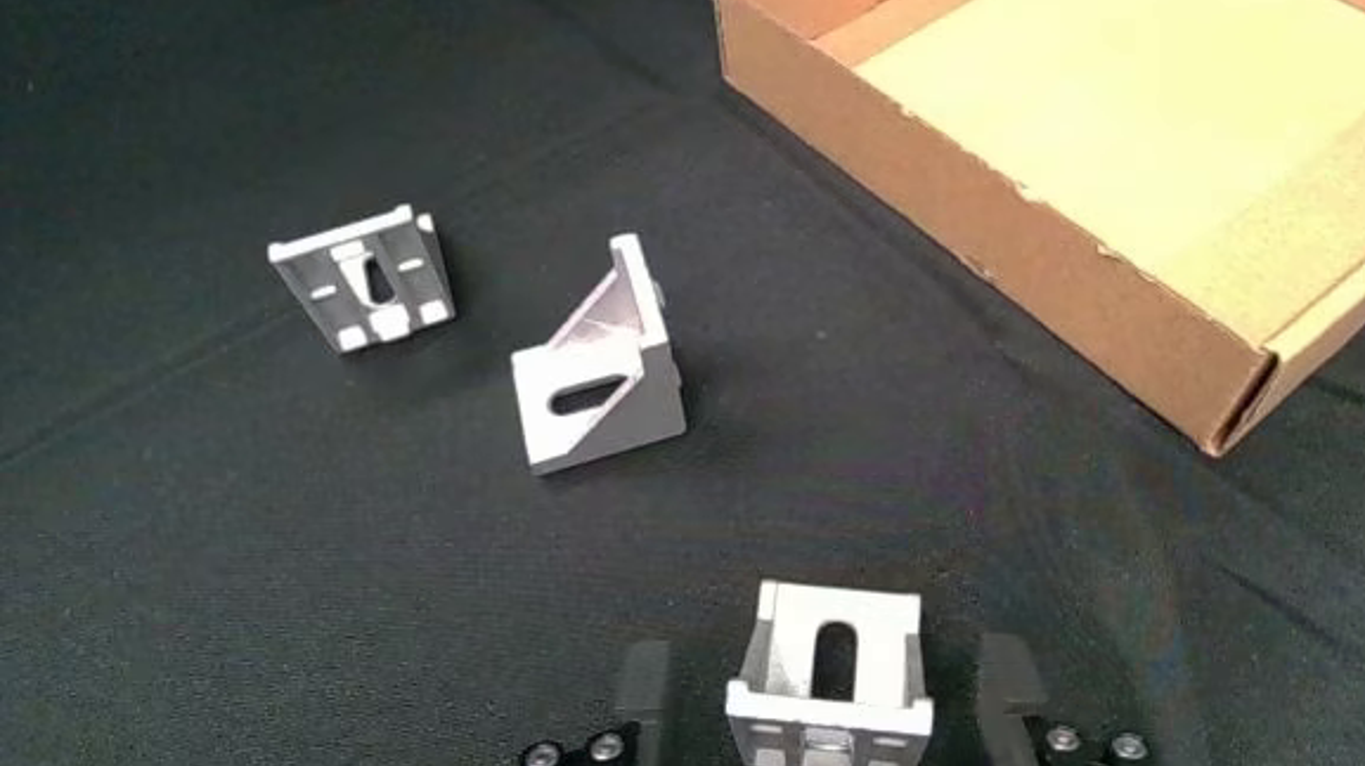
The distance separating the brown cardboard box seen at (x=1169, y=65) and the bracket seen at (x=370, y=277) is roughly 27 cm.
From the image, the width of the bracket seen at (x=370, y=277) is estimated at 4 cm.
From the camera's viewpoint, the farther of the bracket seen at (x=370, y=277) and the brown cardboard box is the brown cardboard box.
